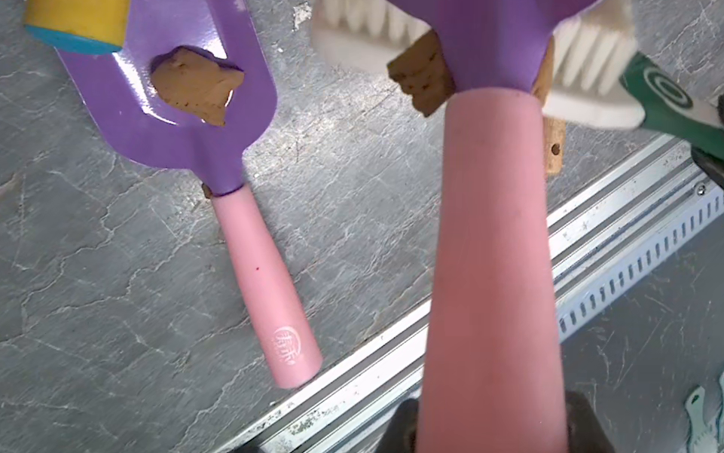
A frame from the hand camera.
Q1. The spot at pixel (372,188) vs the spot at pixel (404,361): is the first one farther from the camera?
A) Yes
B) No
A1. B

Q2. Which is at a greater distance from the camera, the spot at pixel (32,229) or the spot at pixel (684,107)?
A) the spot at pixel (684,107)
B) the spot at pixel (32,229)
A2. B

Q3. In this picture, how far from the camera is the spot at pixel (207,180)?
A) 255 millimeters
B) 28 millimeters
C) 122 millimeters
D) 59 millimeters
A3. A

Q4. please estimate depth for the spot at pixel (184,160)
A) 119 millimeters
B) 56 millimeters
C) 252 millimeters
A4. C

